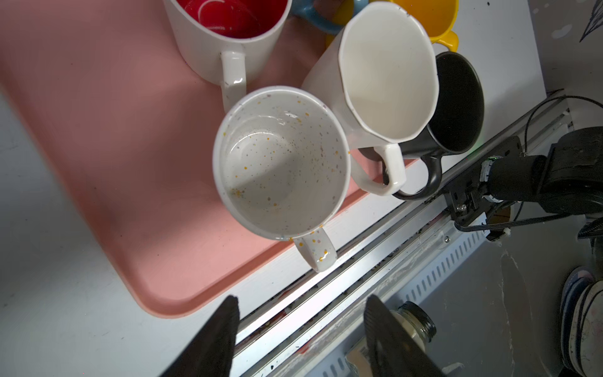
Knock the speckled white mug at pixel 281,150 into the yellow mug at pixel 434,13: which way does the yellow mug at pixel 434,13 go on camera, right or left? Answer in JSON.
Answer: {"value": "right"}
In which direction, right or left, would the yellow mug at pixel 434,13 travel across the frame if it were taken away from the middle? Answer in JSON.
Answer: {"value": "right"}
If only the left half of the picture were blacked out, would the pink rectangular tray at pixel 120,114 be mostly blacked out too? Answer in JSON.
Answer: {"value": "yes"}
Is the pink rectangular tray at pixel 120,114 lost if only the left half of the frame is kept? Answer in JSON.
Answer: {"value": "no"}
